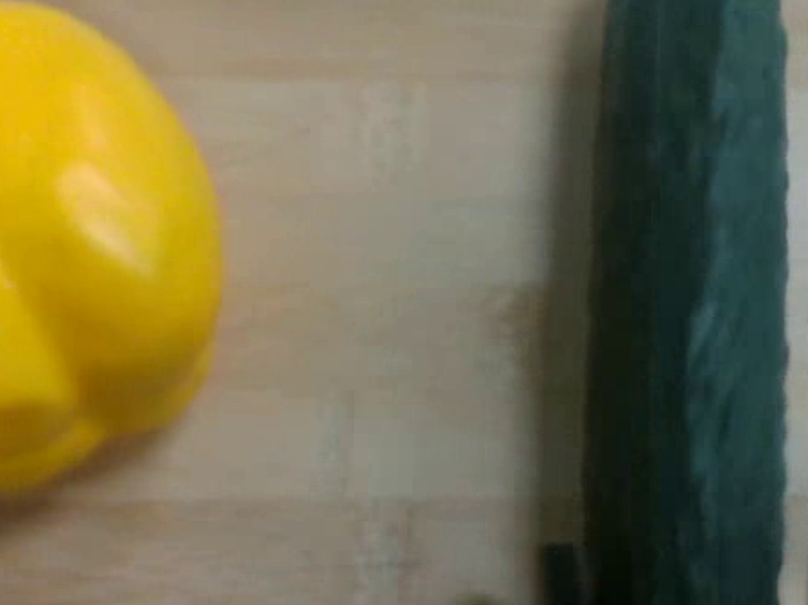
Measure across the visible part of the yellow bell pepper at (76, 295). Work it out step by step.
Physical size: about 7.6 cm
Opposite edges: (76, 20), (76, 467)
Size in pixels = 467 - 20 = 447 px
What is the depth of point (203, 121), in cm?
24.0
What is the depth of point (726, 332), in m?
0.175
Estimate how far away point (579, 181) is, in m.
0.243
